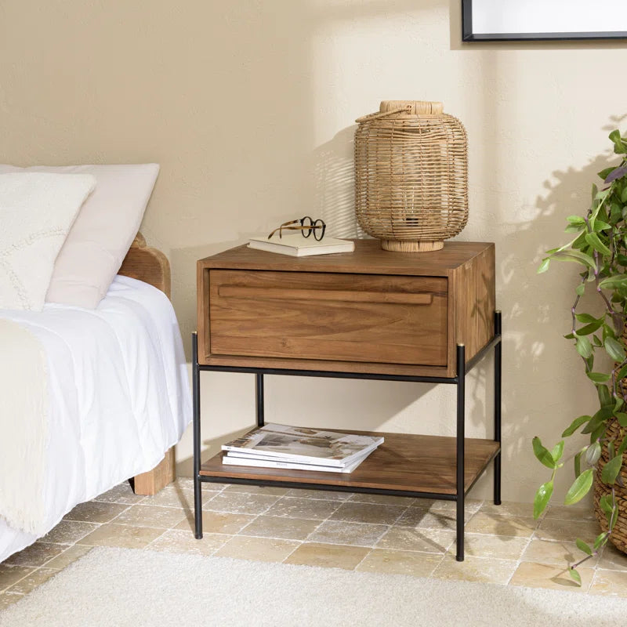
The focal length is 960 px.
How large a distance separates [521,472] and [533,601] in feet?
2.08

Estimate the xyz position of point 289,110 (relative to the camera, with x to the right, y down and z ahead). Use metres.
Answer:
(-0.06, -0.54, 2.57)

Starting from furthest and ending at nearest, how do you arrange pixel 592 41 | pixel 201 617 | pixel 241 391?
1. pixel 241 391
2. pixel 592 41
3. pixel 201 617

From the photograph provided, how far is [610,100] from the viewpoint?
233cm

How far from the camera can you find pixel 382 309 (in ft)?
6.89

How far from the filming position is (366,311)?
211cm

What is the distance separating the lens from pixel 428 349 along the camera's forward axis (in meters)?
2.08

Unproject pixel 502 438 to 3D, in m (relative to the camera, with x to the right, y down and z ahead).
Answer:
(0.50, 0.33, 2.54)

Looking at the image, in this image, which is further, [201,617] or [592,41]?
[592,41]

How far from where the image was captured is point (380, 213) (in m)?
2.24

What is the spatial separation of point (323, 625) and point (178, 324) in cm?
110

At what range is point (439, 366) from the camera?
2.08 m

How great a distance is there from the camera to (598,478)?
227 centimetres

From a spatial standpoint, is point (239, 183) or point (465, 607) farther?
point (239, 183)

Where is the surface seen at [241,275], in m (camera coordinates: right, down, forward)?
(-0.16, -0.09, 2.19)

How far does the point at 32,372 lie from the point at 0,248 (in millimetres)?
430

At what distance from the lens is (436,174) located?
221 cm

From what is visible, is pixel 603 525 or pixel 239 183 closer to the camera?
pixel 603 525

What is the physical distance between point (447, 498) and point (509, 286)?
62 cm

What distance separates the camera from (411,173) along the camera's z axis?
7.22 feet

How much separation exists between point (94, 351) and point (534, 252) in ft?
3.66

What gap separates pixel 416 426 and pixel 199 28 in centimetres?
123

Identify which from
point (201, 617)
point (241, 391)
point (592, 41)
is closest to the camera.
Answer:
point (201, 617)
